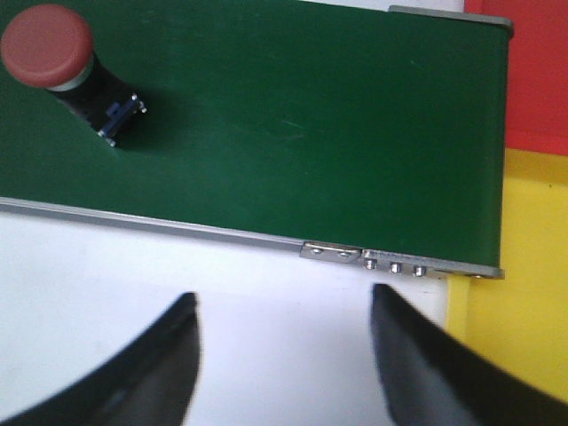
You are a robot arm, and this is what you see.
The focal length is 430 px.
how far is the red-capped button in front of gripper along the direction its pointing
[millimetres]
90 mm in the pointing direction.
What is the lateral distance, with direction, from the gripper tips to the red-capped button? [millimetres]
Approximately 96 mm left.
